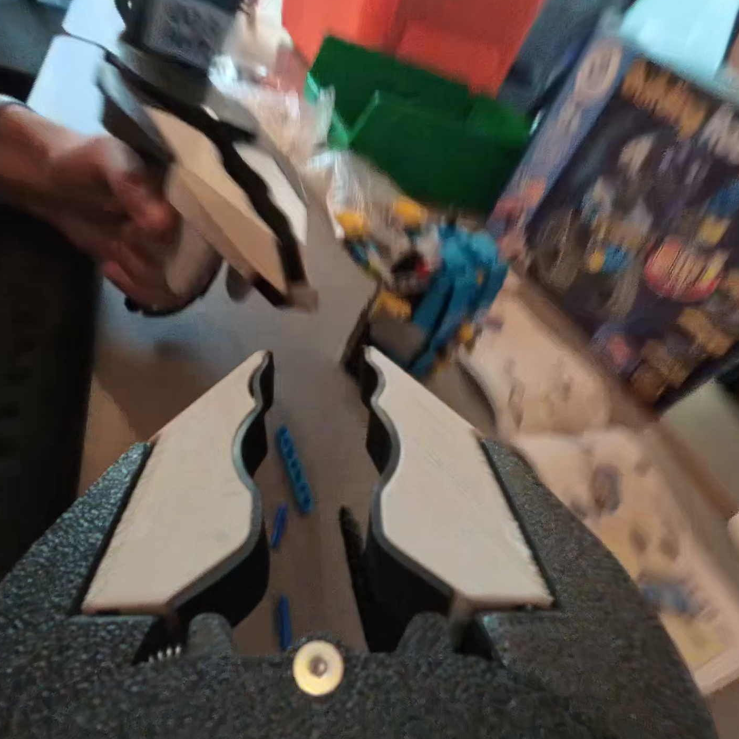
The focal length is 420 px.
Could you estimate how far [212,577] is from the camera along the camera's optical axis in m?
0.061

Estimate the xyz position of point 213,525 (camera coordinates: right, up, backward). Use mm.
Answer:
(-28, -28, -69)

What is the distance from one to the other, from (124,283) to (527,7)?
0.770 m

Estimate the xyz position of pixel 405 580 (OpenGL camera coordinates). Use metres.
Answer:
(0.005, -0.035, -0.068)

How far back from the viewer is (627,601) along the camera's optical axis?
0.213 ft

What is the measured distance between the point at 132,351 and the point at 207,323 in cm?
5.9

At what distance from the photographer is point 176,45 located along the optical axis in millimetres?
213

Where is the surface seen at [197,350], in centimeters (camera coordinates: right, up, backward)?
(-12.0, 1.2, -28.3)

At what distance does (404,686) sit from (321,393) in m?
0.259

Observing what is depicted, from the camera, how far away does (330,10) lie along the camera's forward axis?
2.342ft

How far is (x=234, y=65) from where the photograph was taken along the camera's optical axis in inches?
24.54

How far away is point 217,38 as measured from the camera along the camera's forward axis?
21.8 centimetres

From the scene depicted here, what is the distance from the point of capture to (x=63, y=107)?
420 millimetres

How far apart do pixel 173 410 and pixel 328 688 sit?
0.229m

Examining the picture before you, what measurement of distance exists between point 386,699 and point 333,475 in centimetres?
21.9

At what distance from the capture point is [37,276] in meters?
0.243

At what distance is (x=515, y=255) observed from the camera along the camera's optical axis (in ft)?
1.929
